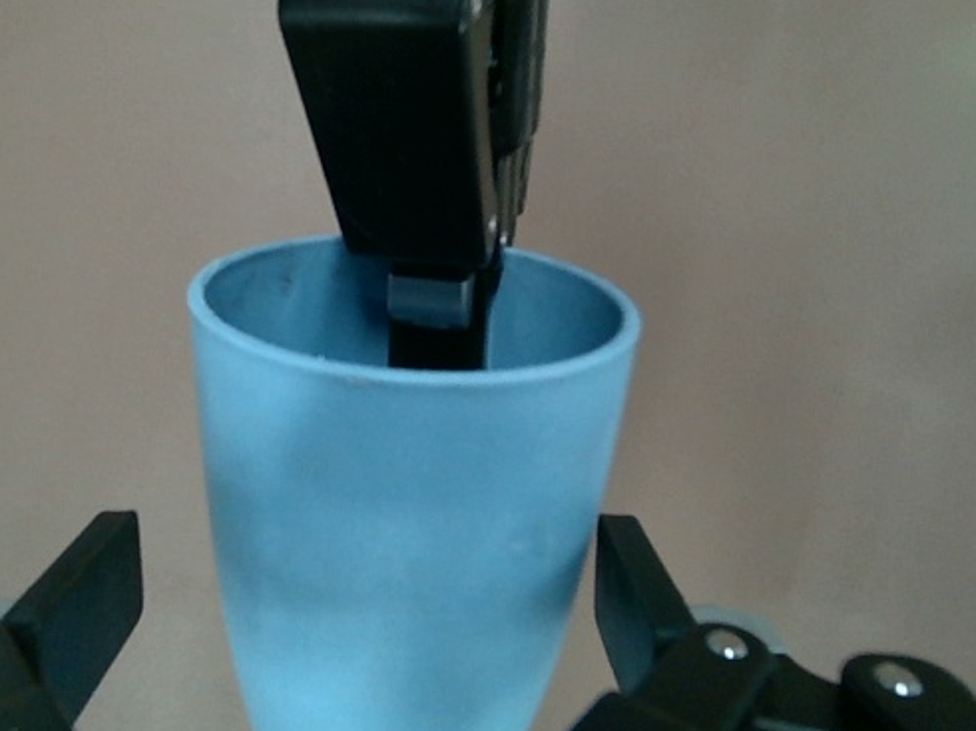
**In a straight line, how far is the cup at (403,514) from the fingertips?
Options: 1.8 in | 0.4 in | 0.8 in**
1.8 in

